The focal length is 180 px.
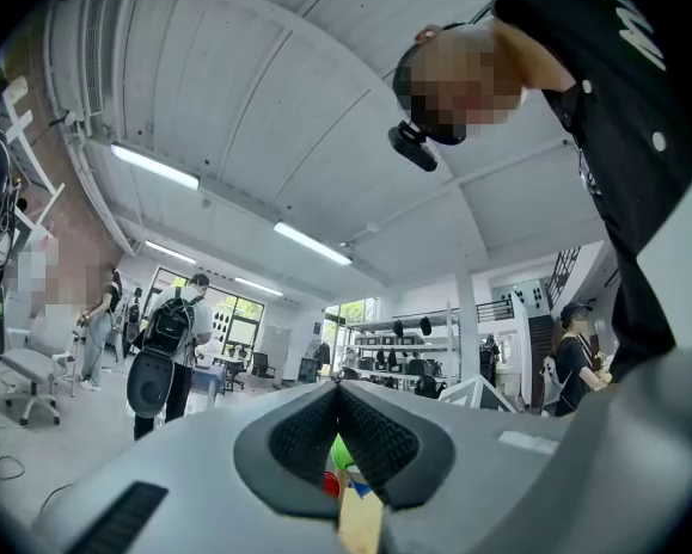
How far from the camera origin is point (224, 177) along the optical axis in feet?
6.103

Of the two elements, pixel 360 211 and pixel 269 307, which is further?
pixel 269 307

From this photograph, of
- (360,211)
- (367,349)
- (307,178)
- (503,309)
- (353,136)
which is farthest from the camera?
(503,309)

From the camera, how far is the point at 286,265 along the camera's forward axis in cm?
382.3

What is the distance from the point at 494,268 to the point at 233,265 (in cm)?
487.4

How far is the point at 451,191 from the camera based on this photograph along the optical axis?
5.181 feet

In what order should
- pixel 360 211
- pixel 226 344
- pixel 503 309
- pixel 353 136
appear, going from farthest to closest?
1. pixel 503 309
2. pixel 226 344
3. pixel 360 211
4. pixel 353 136

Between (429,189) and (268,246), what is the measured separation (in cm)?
276.3

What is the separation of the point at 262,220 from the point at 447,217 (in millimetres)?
2383

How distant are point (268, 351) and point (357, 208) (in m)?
4.825

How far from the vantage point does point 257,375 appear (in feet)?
13.270

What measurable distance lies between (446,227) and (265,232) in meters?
2.741

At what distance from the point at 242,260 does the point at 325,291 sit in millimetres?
2301

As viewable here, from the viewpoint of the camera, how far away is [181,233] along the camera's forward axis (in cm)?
293.1

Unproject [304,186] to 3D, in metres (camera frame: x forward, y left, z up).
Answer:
(1.992, 0.483, 1.067)

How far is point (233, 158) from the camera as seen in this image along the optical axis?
163.6cm

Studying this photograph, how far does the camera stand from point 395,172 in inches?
66.76

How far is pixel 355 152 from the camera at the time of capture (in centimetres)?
156.5

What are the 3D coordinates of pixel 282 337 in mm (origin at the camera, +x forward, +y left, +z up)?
(5278, 1984, -1883)

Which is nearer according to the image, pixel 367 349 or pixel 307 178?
pixel 307 178

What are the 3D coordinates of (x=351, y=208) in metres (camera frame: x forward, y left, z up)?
(2.223, -0.077, 0.869)

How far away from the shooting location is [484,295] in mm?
7047

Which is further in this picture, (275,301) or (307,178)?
(275,301)
